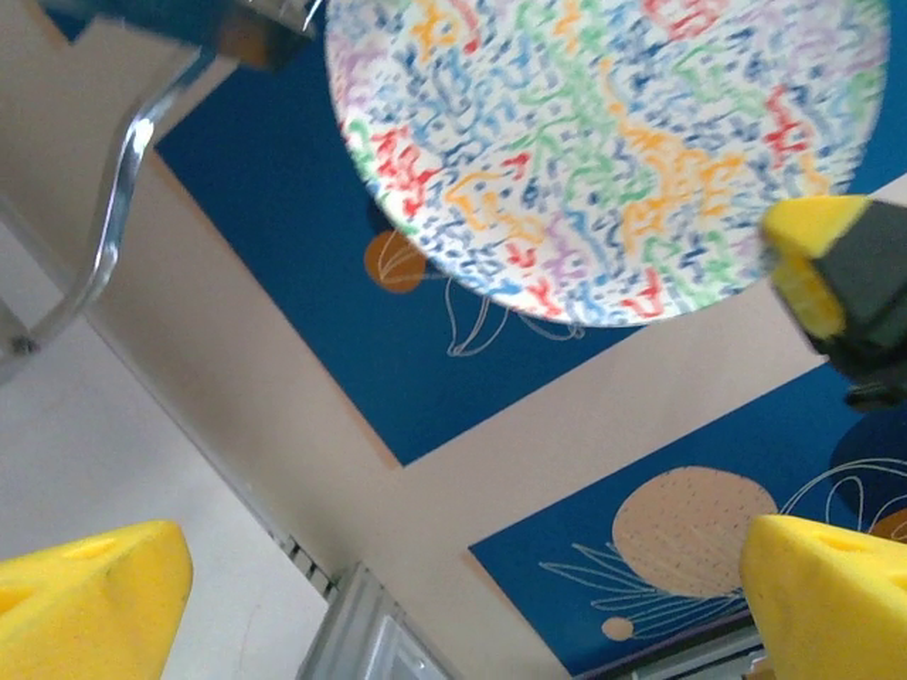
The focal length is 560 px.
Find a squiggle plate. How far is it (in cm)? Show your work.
Location: (608, 140)
Opposite edges: (355, 163), (859, 163)
Size in the image = 859 - 355 = 504 px
Real size ≈ 22.9 cm
Depth = focal length · real size / size in the image = 560 · 22.9 / 504 = 25.4 cm
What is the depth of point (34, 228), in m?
0.58
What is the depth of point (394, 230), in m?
0.54
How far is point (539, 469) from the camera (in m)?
0.60
